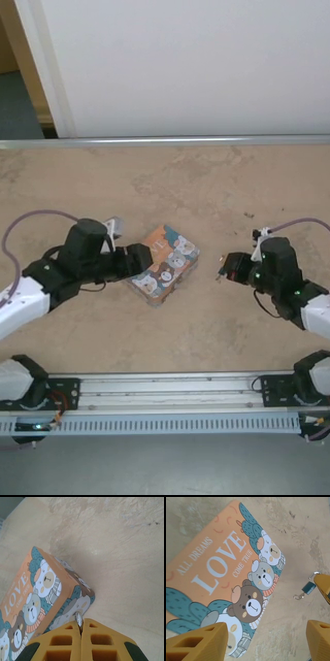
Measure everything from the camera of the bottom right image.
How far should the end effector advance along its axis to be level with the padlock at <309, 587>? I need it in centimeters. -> 16.5
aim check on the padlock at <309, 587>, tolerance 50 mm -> No.
